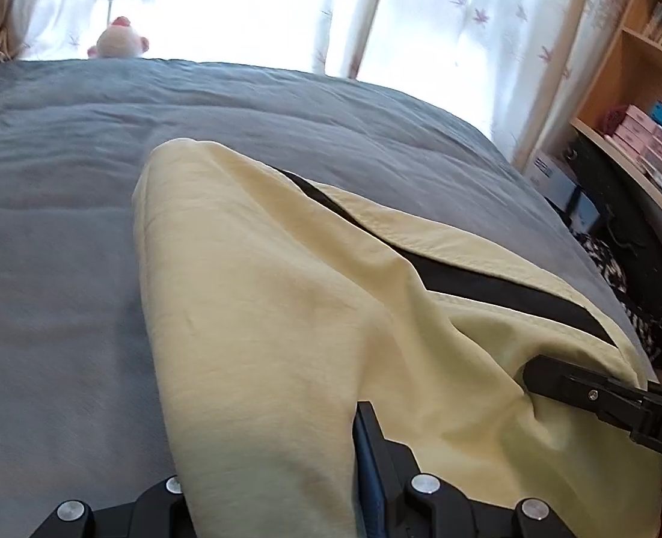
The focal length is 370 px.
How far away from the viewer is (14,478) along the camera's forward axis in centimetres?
16.3

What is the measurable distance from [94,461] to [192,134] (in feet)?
1.67

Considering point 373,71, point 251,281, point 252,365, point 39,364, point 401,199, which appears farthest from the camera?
point 373,71

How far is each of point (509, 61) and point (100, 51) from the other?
4.299ft

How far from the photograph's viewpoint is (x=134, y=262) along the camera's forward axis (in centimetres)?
34.9

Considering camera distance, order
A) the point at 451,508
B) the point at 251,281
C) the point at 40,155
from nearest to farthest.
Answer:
the point at 451,508 < the point at 251,281 < the point at 40,155

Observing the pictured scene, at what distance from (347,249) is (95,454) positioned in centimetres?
23.5

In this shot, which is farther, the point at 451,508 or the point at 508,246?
the point at 508,246

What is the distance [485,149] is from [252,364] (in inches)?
44.22

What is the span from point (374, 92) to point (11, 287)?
1.03 m

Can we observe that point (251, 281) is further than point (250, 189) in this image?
No

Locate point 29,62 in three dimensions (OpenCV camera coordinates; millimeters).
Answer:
(-843, -664, 680)

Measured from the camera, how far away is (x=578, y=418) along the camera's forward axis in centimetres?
14.1

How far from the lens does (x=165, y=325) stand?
9.7 centimetres

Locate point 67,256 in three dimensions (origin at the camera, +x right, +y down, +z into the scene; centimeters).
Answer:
(-28.0, -2.3, 32.1)

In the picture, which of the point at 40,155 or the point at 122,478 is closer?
the point at 122,478

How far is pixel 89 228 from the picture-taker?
1.174 feet

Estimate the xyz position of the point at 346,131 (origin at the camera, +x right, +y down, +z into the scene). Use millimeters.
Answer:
(35, -284, 726)

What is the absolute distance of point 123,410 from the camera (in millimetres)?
243

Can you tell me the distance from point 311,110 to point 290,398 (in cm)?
77.9

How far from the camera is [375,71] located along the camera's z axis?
1.08 m

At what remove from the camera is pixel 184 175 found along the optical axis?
0.517ft

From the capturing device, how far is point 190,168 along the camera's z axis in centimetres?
16.5
